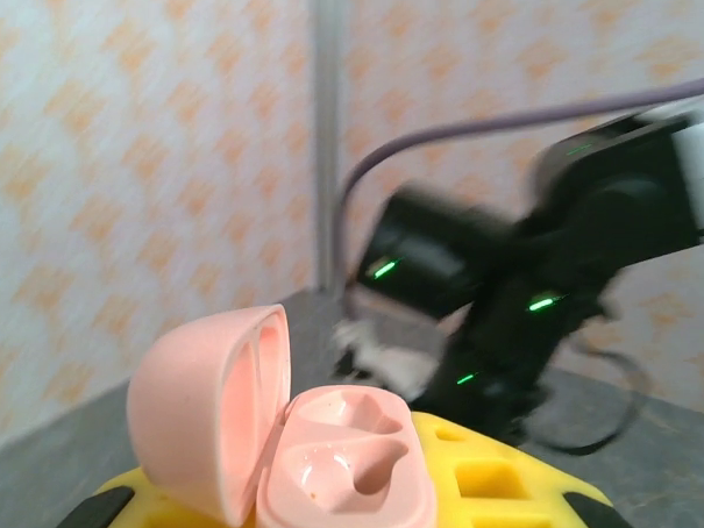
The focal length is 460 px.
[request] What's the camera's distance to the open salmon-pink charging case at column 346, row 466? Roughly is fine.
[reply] 64 millimetres
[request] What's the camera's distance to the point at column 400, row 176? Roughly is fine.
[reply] 776 millimetres
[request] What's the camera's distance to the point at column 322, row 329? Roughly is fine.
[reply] 743 millimetres
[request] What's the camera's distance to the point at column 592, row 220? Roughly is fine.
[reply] 206 millimetres
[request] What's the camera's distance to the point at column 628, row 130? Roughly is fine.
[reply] 224 millimetres
